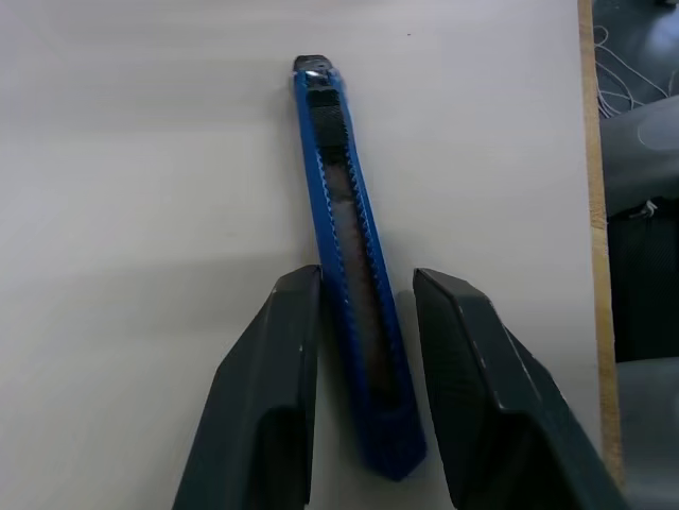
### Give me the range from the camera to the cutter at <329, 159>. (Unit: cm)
About 10.8 centimetres from the camera.

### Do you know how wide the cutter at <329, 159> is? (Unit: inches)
Close to 0.6 inches.

